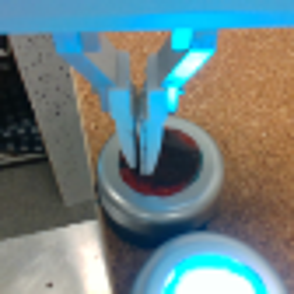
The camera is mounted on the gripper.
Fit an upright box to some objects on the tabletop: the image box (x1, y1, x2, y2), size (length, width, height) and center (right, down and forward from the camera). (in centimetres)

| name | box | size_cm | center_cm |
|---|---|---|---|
| silver round container | [98, 119, 224, 238] | [6.5, 5.6, 4.0] | [0.8, 2.4, 20.0] |

